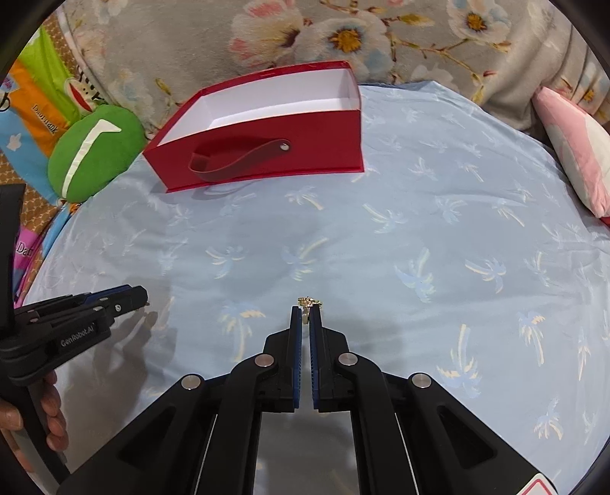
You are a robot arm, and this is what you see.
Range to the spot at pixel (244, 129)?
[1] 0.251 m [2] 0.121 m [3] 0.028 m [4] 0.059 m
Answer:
1
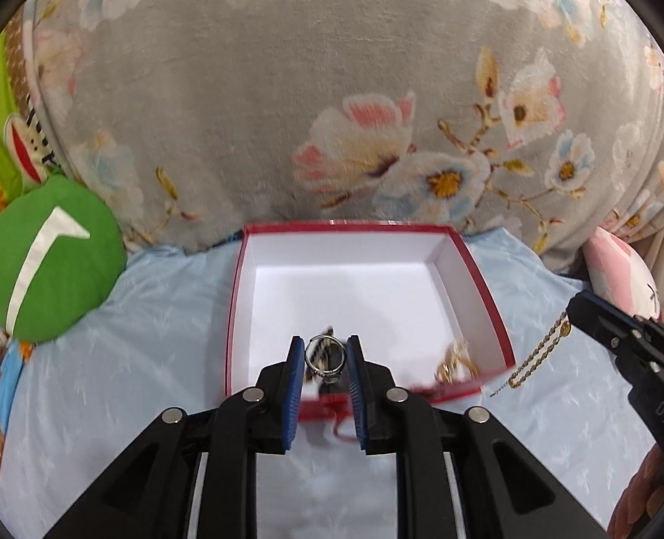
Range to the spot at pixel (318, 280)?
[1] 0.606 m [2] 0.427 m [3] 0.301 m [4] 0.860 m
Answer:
2
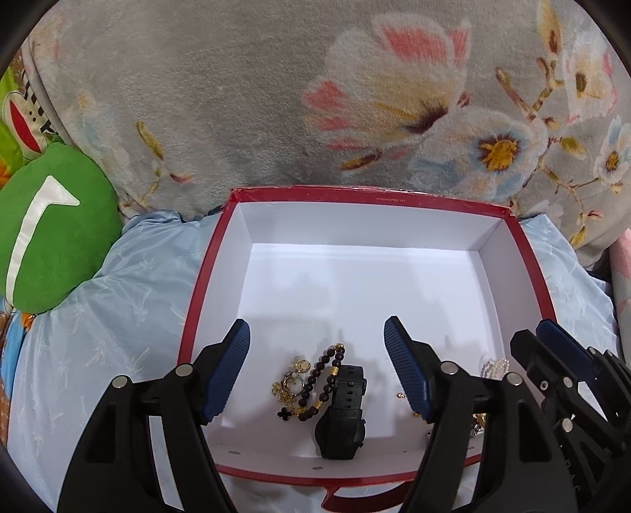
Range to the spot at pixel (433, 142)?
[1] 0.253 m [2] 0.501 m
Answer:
1
